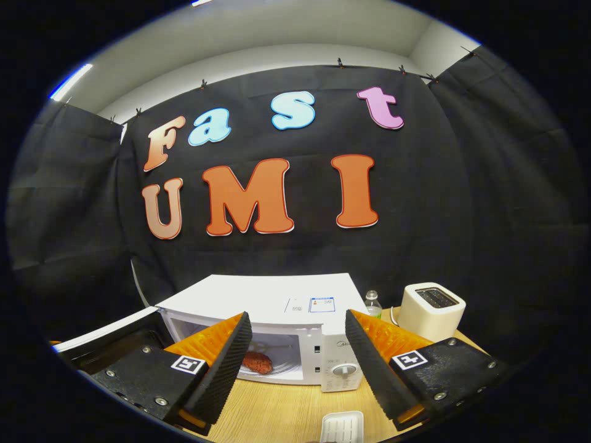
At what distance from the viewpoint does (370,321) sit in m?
0.12

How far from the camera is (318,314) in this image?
10.51 inches

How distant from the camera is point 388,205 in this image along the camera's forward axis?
2.147 feet

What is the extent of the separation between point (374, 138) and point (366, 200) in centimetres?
29.2

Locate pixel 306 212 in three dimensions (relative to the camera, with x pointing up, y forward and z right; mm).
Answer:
(35, 679, 40)

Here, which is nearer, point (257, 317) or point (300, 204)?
point (257, 317)

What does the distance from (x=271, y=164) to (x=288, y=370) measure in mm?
711

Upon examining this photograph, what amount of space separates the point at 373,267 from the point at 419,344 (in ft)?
2.06

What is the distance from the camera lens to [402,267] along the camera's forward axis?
643 mm

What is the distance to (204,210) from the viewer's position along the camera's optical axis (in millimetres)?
716

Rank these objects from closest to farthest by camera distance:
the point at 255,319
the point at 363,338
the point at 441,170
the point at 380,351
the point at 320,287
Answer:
the point at 380,351, the point at 363,338, the point at 255,319, the point at 320,287, the point at 441,170

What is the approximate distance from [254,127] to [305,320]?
0.78 metres

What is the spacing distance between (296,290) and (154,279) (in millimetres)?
772

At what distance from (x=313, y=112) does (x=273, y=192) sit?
1.350 ft

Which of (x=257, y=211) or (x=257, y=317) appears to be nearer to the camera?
(x=257, y=317)

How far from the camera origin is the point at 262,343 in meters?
0.40

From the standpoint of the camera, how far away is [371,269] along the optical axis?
65.5 centimetres

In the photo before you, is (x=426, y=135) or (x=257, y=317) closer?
(x=257, y=317)

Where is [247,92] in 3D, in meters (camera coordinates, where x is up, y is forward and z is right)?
(0.689, 0.717, -0.222)

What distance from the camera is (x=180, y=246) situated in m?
0.73

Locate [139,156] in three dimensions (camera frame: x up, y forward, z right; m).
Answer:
(0.396, 0.740, -0.821)

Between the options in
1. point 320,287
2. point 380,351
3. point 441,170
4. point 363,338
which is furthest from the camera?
point 441,170

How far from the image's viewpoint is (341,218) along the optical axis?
66.9cm
